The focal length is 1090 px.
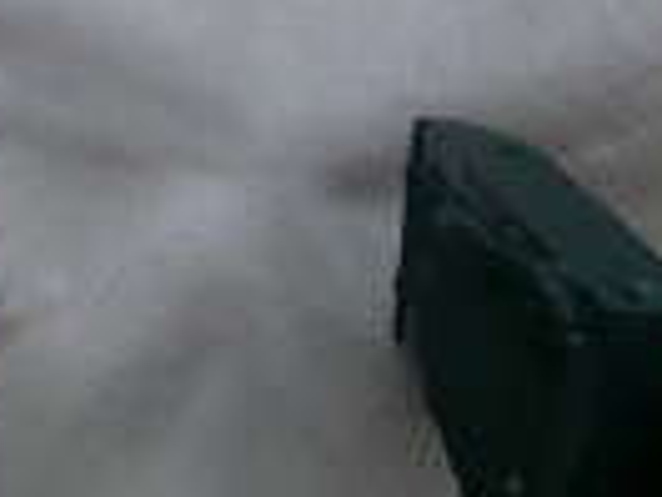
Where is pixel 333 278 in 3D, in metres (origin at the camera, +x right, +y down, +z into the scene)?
(0.000, 0.002, 0.096)

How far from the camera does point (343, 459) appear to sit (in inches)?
3.74

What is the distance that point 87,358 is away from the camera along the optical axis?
0.303 feet

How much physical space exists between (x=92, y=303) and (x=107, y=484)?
0.050ft

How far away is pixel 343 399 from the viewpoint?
96 mm

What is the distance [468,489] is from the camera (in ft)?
0.280

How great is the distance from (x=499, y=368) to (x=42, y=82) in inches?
1.77

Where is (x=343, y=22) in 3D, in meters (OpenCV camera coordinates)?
(0.001, -0.020, 0.095)

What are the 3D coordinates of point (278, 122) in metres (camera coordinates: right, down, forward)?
(-0.005, -0.011, 0.093)

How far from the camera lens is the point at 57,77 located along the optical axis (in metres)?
0.093

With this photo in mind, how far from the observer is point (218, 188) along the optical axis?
0.309 feet

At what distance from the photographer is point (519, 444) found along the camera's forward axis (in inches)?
3.06

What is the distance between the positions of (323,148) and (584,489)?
35 millimetres

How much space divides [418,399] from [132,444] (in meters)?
0.024

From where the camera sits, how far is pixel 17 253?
9.5 centimetres

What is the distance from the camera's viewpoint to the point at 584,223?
0.078 m
